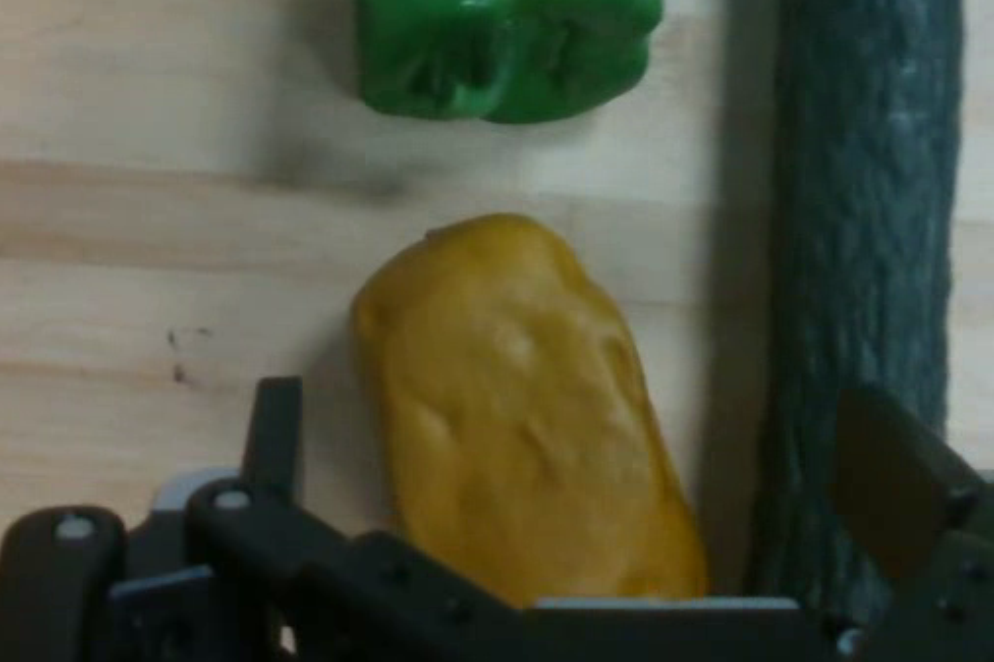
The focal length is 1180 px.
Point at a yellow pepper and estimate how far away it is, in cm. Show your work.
Position in the image: (533, 476)
Edges: (390, 465), (644, 390)
Apparent size = √((644 - 390)² + (465 - 390)²) = 265 px
Physical size ≈ 4.9 cm
Distance = focal length × physical size / apparent size = 1180 × 4.9 / 265 = 21.8 cm
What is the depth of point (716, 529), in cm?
25.3
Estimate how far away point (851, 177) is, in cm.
23.9
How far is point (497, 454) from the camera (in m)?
0.213
